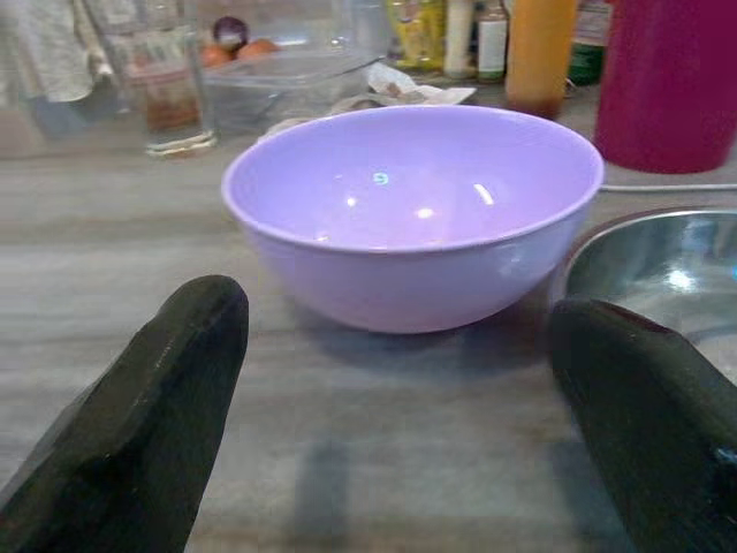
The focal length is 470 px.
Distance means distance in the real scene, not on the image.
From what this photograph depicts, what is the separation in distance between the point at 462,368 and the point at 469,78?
467 mm

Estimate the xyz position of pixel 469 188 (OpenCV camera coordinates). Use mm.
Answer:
(47, -43, 227)

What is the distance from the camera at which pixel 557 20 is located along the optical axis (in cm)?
36.0

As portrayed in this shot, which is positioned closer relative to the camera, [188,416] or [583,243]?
[188,416]

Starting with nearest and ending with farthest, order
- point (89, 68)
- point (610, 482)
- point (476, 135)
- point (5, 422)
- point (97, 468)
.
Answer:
point (97, 468) < point (610, 482) < point (5, 422) < point (476, 135) < point (89, 68)

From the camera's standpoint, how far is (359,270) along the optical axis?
133 mm

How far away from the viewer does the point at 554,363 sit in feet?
0.332

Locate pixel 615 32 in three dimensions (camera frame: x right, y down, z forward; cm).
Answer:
(15.2, -15.2, 29.0)

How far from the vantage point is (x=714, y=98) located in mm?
277

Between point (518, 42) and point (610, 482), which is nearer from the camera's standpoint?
point (610, 482)

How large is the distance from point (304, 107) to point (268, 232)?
302 mm

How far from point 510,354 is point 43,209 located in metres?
0.344

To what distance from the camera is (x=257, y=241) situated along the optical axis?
5.86 inches

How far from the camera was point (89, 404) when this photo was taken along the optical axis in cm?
6.1

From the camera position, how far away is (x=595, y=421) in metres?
0.084

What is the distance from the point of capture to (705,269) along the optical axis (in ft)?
0.599

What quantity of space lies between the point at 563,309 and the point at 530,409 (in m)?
0.071

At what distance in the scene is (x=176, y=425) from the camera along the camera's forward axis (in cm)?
6.6

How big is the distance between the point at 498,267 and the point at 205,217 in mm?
220

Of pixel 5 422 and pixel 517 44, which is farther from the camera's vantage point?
pixel 517 44

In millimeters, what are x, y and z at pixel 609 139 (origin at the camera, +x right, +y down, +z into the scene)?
(160, -93, 316)

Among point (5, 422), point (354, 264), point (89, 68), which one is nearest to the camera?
point (354, 264)

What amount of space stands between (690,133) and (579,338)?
0.271 m
